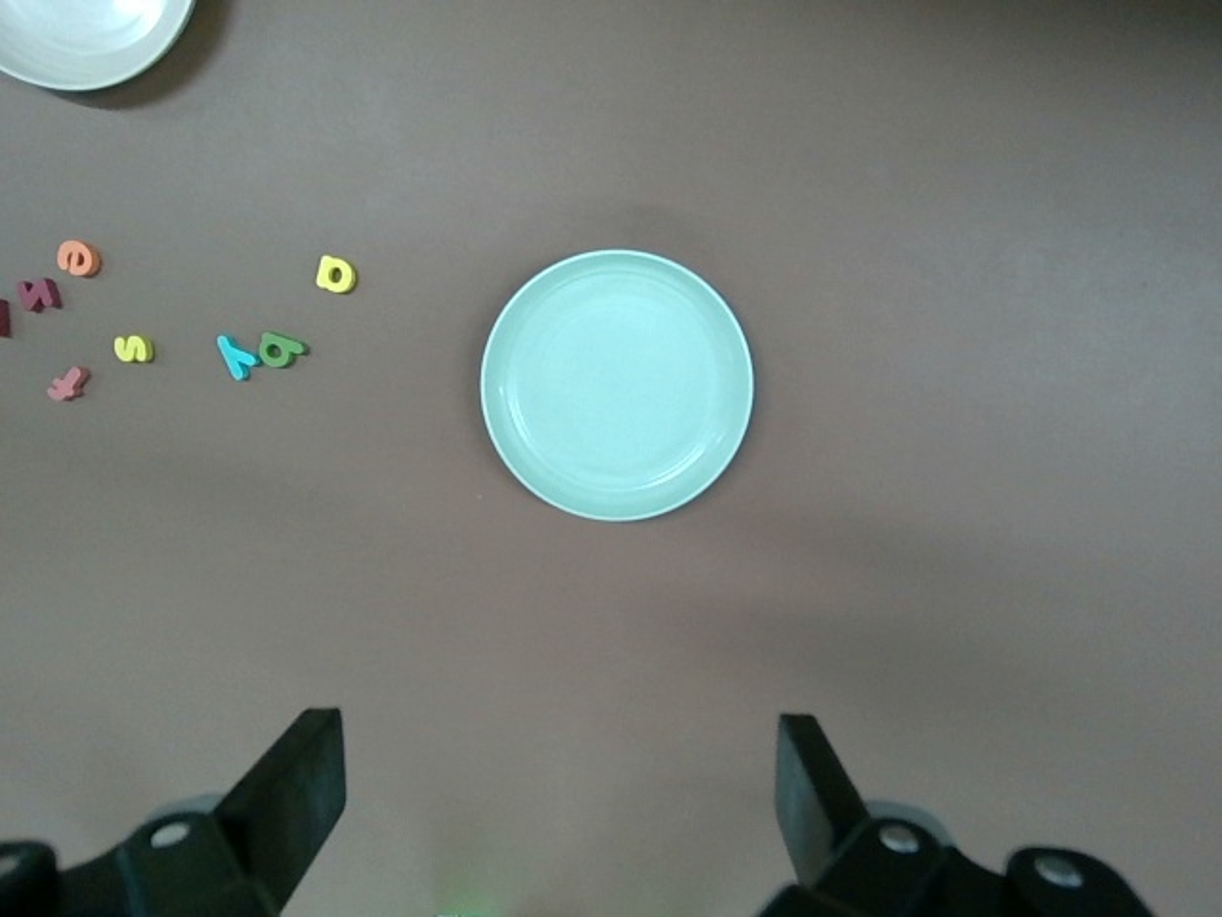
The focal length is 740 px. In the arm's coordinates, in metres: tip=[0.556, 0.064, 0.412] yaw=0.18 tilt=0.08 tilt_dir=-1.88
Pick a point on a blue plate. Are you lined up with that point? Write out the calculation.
Blue plate: at (617, 386)
Going straight down, the gripper lands at: (616, 438)
Gap right in the image ~ 0.001 m
Gap up in the image ~ 0.040 m
Image right, in the arm's axes = (cos(yaw), sin(yaw)) = (cos(0.18), sin(0.18)) = (0.984, 0.179)
Image up, in the arm's axes = (-sin(yaw), cos(yaw)) = (-0.179, 0.984)
Move = gap right * image right + gap up * image up = 0.001 * (0.984, 0.179) + 0.040 * (-0.179, 0.984) = (-0.006, 0.040) m
Target = tip + move = (0.556, 0.064) + (-0.006, 0.040) = (0.550, 0.104) m
Length of the move = sqrt((-0.006)**2 + 0.040**2) = 0.040 m
Lined up (within 0.02 m)? 0.040 >= 0.02, so no
